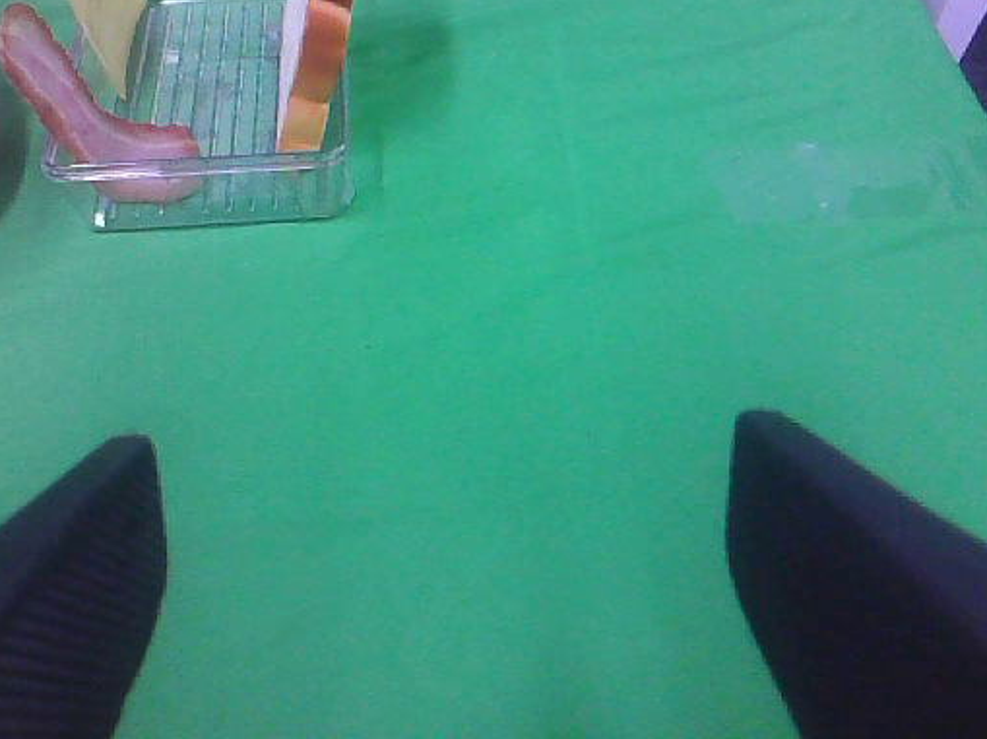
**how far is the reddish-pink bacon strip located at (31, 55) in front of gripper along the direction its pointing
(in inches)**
12.7

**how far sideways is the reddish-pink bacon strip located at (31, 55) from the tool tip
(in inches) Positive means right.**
-6.5

